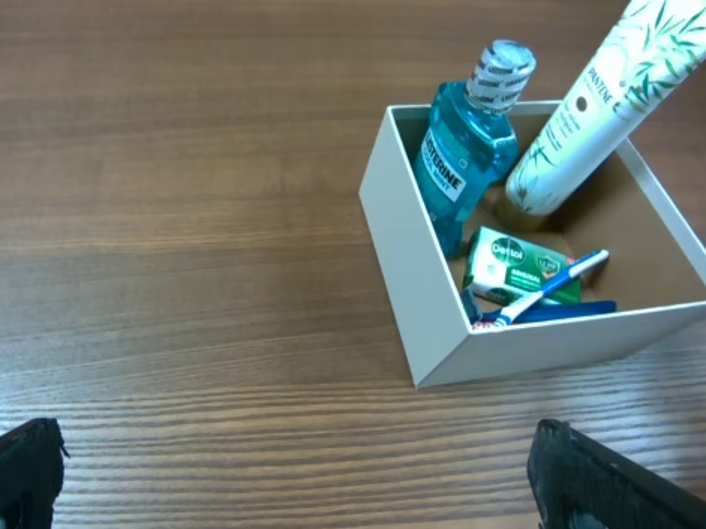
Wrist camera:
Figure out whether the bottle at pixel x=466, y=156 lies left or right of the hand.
right
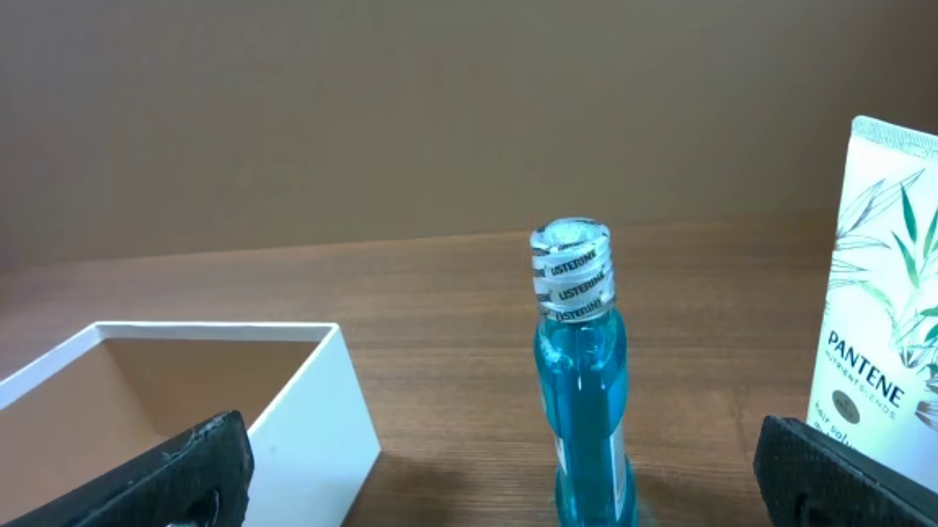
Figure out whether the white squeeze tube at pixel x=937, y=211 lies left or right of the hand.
right
